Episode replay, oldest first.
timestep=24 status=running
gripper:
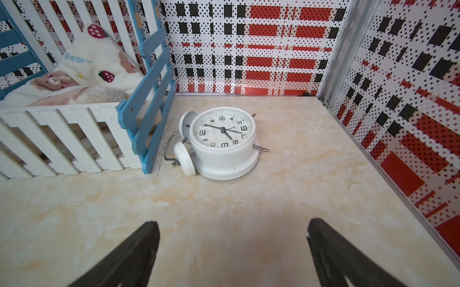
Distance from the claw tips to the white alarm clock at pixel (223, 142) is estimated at 0.144 m.
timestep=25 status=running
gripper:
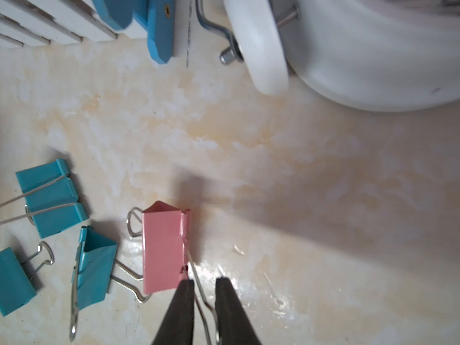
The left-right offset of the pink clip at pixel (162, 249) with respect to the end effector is 0.024 m to the left.
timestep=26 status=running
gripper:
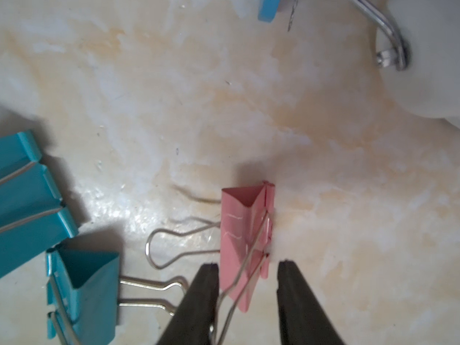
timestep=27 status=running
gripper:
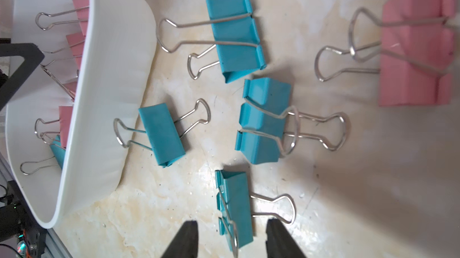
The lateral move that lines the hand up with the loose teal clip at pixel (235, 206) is 0.004 m to the right.
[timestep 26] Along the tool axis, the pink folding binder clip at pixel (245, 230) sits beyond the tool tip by 0.015 m.
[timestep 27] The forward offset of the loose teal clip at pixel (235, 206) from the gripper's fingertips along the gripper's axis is 0.037 m.
